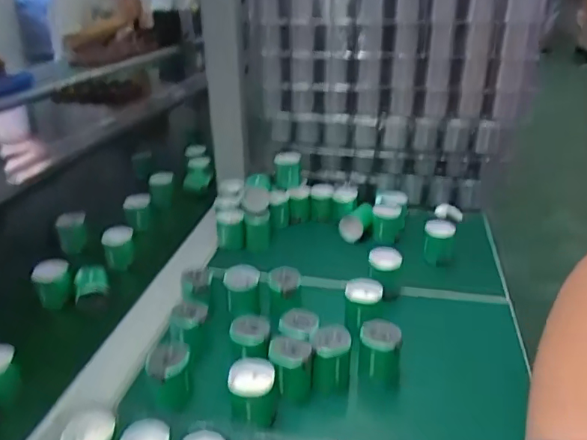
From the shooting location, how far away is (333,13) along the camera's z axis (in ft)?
1.986

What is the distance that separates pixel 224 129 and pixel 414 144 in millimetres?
232

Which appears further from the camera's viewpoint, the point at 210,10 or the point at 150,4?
the point at 150,4

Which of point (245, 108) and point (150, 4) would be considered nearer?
point (245, 108)

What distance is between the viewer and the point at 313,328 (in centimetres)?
39.1

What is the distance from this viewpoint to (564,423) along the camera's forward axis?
0.310m

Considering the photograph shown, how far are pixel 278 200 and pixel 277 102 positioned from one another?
12.2cm

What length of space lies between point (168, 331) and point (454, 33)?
43.4 cm

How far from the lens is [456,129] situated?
61.6cm

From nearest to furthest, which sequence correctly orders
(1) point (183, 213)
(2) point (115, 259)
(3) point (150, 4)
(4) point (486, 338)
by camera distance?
1. (4) point (486, 338)
2. (2) point (115, 259)
3. (1) point (183, 213)
4. (3) point (150, 4)

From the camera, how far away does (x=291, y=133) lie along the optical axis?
2.168ft

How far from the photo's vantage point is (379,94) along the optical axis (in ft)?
1.962

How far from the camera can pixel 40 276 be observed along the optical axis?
48.6 centimetres

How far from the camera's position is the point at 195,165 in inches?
30.16

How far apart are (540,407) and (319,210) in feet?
1.152

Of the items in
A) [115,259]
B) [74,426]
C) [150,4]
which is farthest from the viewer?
[150,4]

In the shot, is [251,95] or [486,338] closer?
[486,338]

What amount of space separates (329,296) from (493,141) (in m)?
0.272

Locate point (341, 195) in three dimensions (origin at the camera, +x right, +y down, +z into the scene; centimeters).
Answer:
(5.6, -2.9, 61.9)

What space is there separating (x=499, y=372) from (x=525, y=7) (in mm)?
396

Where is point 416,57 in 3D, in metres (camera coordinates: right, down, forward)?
(0.140, -0.184, 0.595)

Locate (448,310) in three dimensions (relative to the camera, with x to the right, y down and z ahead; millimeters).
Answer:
(143, 83, 482)

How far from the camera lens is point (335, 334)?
38.1 cm
